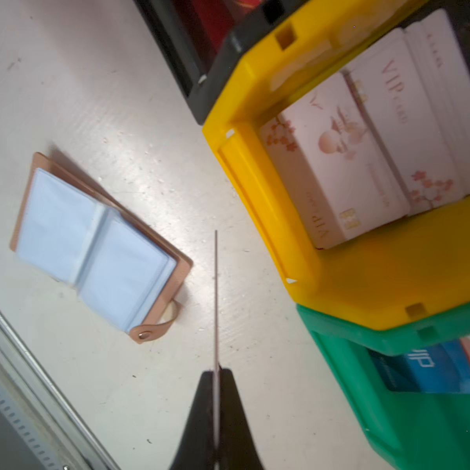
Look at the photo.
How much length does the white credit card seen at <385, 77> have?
around 9.0 cm
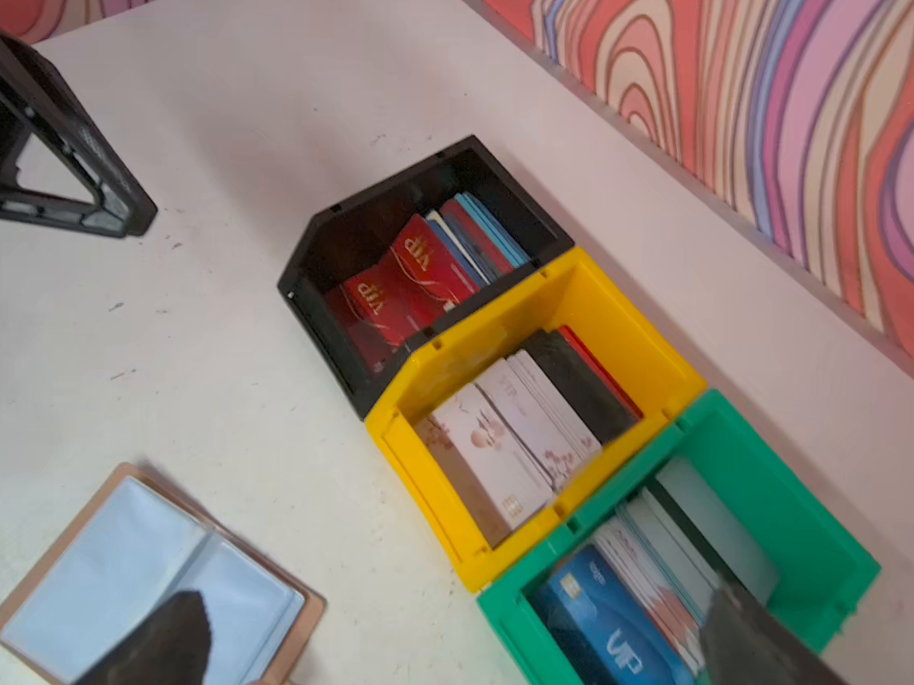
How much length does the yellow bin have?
around 18.4 cm
